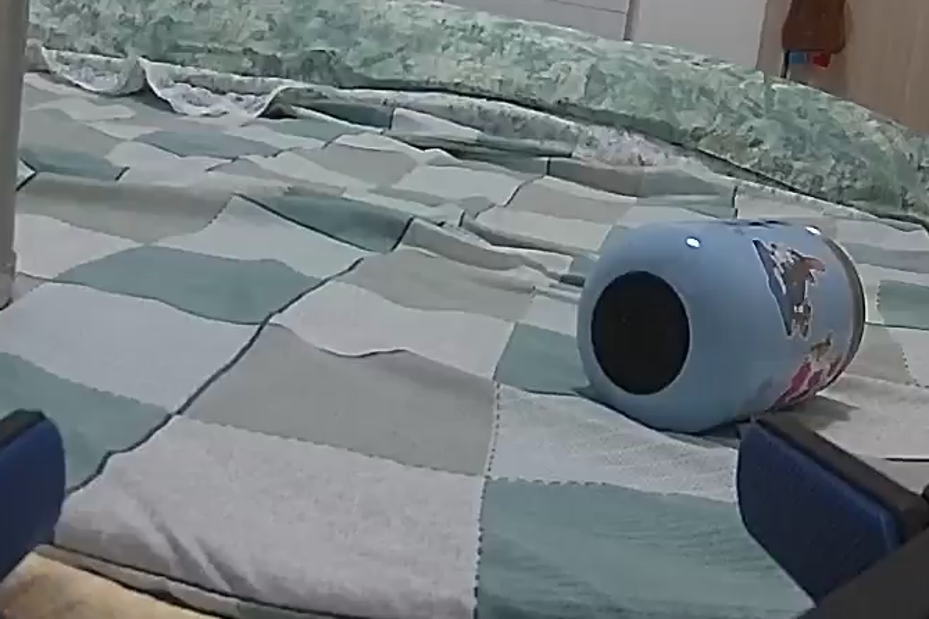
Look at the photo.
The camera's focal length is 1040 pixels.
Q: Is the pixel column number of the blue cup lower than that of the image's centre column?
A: No.
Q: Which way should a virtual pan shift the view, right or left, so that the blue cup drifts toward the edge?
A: Left.
